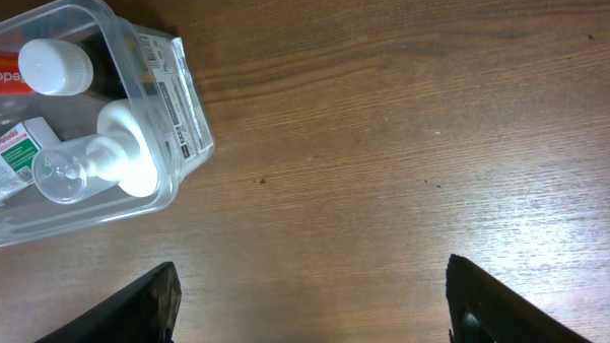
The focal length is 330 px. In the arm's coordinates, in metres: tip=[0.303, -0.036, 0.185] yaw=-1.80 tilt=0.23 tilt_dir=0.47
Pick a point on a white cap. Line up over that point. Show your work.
White cap: at (55, 65)
Where the gripper would land: (335, 143)
Error right in the picture ≈ -0.146 m
Error up in the picture ≈ 0.062 m
Picture right, in the arm's axes = (cos(yaw), sin(yaw)) = (cos(-1.80), sin(-1.80)) = (-0.227, -0.974)
Picture up, in the arm's axes = (-sin(yaw), cos(yaw)) = (0.974, -0.227)
Move = error right × picture right + error up × picture up = -0.146 × (-0.227, -0.974) + 0.062 × (0.974, -0.227) = (0.094, 0.128) m
New position = tip + move = (0.303, -0.036) + (0.094, 0.128) = (0.397, 0.092) m
Distance to move = √(0.094² + 0.128²) = 0.159 m
Lined up before the move (within 0.02 m)? 0.159 ≥ 0.02, so no
